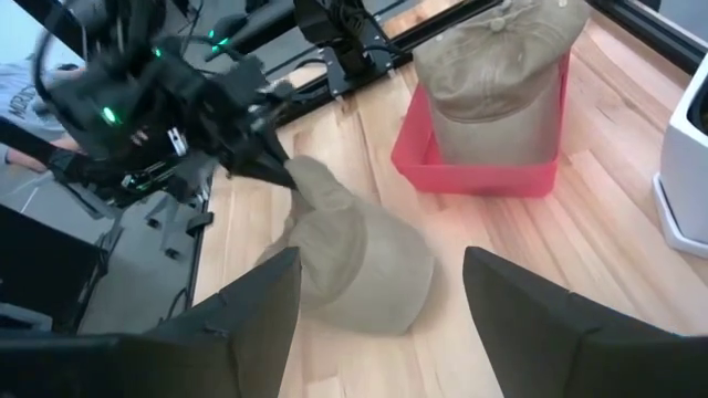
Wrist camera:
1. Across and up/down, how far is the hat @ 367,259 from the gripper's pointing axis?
right 0.6 cm / down 12.8 cm
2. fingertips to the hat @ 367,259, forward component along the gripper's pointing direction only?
22.6 cm
